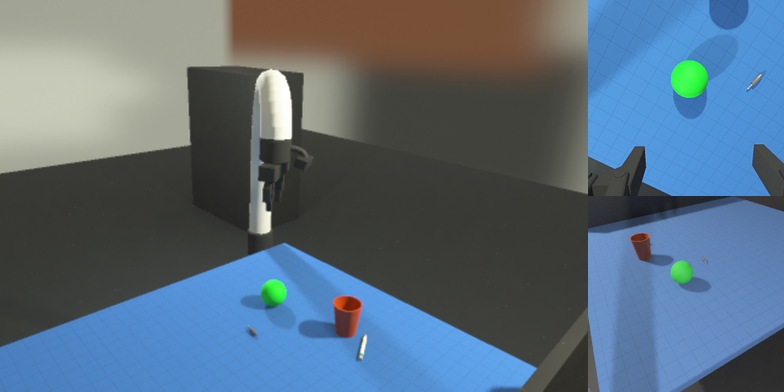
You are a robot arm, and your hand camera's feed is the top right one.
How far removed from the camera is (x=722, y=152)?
16.69 inches

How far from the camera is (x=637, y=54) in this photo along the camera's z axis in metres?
0.362

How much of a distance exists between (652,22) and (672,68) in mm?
91

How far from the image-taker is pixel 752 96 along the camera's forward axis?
1.287 feet

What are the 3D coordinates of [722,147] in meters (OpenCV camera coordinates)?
(0.081, 0.108, 0.420)

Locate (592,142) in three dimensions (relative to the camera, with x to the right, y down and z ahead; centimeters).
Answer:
(-19.7, 9.4, 40.6)

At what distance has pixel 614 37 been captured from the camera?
1.156 feet

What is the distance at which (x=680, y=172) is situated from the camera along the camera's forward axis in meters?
0.433

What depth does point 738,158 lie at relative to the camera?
429 mm

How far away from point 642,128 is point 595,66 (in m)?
0.153

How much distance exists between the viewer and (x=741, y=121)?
406 mm

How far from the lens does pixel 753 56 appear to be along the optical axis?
371mm

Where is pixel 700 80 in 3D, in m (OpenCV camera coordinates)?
(0.024, -0.029, 0.316)

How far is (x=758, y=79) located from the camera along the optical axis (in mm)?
373
